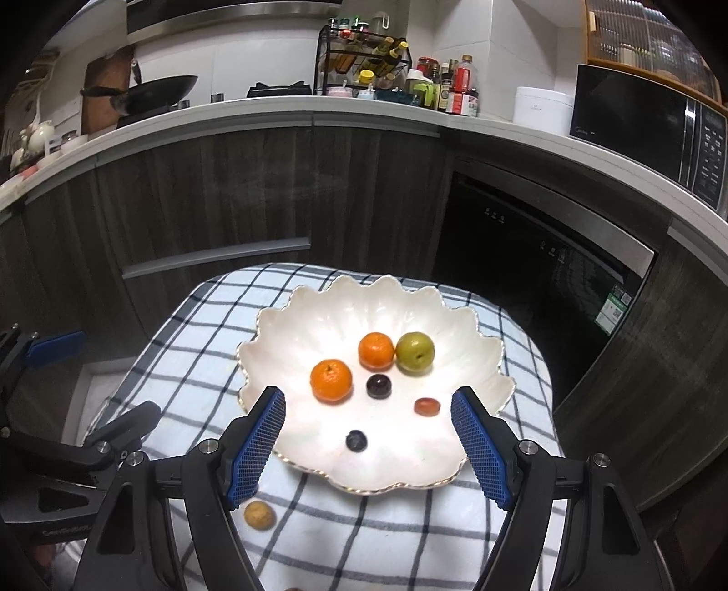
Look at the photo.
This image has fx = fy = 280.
How far into the scene is the spot at pixel x=155, y=328, counting from the camera?
=> Approx. 0.717 m
is the spot at pixel x=507, y=181 behind the spot at pixel x=467, y=285 depth-wise
Reply YES or NO.
=> NO
Do you think the spot at pixel x=184, y=280 or the spot at pixel x=203, y=188 is closer to the camera?
=> The spot at pixel x=203, y=188
What is the depth value of the spot at pixel x=169, y=216?
=> Approx. 0.552 m
Guess how far the spot at pixel x=366, y=242 is from the lens.
=> Approx. 0.820 m
